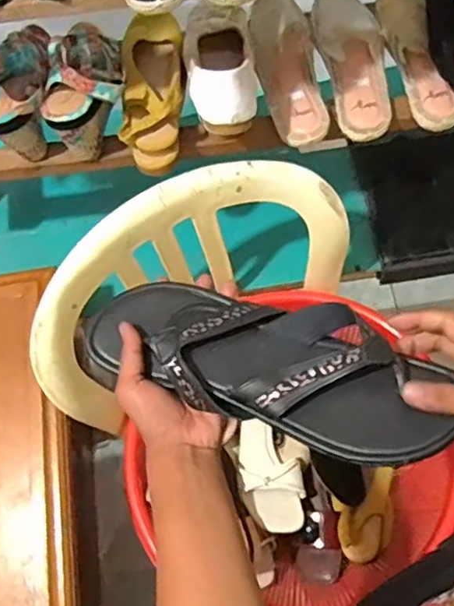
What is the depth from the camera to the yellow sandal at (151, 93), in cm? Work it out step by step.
Edges: (155, 14), (149, 175)
Real span parallel to the image plane ~ 20.3 cm
Span in pixels = sqrt((155 - 149)**2 + (175 - 14)**2) = 161 px
Focal length ~ 600 px
Distance from the camera = focal length * real span / span in pixels = 600 * 20.3 / 161 = 75.7 cm
